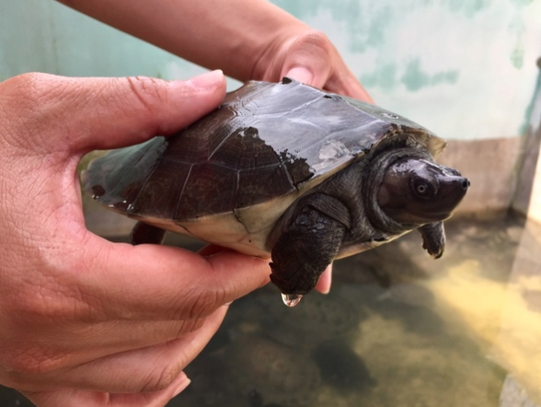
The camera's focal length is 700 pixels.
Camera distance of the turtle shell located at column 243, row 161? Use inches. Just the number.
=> 11.7
